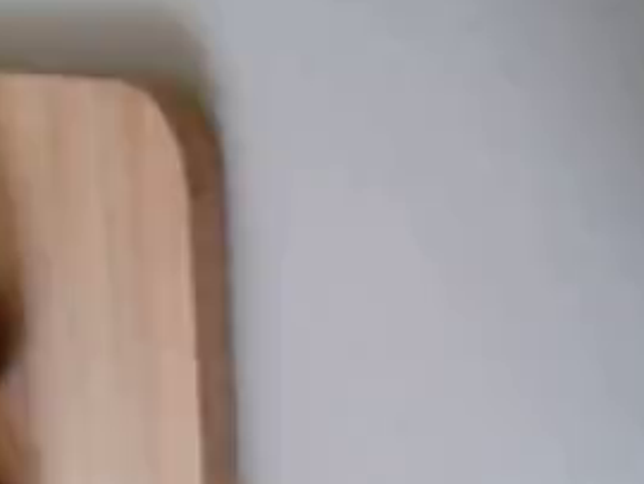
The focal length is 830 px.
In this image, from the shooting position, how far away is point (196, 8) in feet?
0.471

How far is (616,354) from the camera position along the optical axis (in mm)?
113

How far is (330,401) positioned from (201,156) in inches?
1.89

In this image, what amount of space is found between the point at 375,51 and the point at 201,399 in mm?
68

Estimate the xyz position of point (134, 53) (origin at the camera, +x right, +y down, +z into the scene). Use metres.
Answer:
(-0.034, -0.034, 0.154)

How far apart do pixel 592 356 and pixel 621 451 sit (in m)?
0.014

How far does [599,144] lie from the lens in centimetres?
10.9

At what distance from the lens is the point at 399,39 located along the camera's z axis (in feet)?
0.403

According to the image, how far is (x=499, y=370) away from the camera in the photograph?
12.3 cm

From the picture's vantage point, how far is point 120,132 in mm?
146

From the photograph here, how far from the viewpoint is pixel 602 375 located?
0.375 ft

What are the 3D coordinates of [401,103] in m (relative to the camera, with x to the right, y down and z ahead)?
(0.011, -0.020, 0.124)

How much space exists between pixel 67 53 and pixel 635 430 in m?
0.123

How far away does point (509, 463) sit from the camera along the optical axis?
0.125 metres

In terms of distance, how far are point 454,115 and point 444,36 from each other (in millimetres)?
11

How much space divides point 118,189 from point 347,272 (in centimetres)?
4.6

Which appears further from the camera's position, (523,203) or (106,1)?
(106,1)

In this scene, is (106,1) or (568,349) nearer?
(568,349)

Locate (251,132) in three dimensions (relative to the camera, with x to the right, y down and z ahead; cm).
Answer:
(-1.2, -1.8, 14.2)

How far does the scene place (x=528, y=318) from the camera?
0.119m
